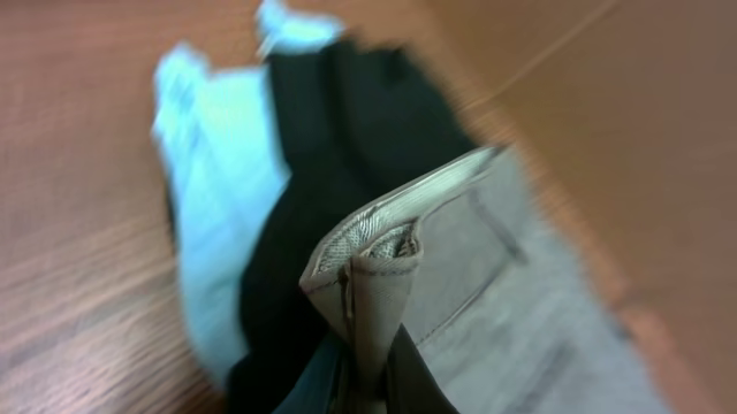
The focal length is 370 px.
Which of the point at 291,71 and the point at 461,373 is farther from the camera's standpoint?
the point at 291,71

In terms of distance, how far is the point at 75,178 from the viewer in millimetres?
173

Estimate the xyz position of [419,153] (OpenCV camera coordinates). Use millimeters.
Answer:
(32, -30, 219)

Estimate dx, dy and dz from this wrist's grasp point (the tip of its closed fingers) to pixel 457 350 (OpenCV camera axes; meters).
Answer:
(0.040, 0.028, 0.067)

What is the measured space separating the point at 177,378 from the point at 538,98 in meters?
0.327

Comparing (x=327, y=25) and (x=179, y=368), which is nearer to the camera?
(x=179, y=368)

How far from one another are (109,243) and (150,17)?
144 mm

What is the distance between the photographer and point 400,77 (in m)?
0.242

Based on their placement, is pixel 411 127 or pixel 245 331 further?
pixel 411 127

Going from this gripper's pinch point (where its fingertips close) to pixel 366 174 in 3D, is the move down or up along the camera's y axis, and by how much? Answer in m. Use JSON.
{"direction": "up", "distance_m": 0.052}

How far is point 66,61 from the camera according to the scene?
19.3 centimetres

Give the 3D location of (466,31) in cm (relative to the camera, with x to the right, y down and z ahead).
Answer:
(9.2, -15.8, 33.7)

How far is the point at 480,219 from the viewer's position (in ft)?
0.653

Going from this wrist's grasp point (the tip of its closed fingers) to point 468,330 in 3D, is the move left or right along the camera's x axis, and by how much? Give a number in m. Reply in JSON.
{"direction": "right", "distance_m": 0.047}

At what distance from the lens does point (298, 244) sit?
0.572 feet

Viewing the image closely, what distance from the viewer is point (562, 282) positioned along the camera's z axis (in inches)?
8.56

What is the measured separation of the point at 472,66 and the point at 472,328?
0.262 metres

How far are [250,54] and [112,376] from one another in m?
0.197

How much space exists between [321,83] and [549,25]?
0.197 metres

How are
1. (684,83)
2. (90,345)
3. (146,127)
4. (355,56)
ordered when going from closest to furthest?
(90,345) → (146,127) → (355,56) → (684,83)

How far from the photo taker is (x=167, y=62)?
19.1 cm

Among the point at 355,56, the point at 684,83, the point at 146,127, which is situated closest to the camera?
the point at 146,127

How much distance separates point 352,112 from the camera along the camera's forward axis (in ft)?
0.697

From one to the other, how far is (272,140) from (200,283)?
0.083 m

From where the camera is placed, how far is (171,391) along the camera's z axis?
0.158m

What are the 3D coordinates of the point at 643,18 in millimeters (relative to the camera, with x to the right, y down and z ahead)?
(188, -126, 250)

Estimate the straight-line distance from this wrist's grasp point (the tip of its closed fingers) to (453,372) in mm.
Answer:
80
